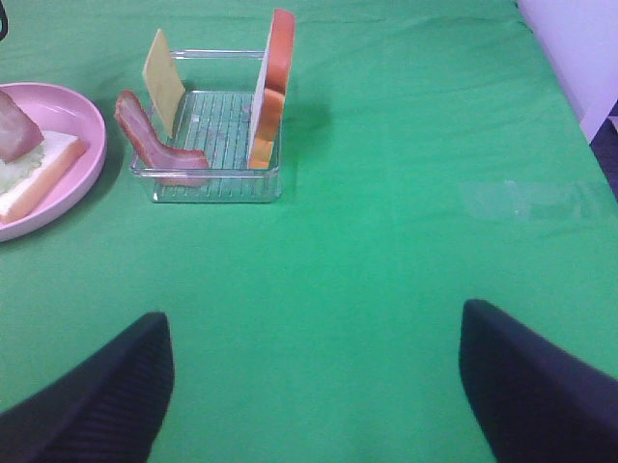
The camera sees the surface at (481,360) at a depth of 12cm.
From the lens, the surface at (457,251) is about 43cm away.
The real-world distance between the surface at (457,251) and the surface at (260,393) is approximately 21cm.
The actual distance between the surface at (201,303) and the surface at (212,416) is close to 9cm.
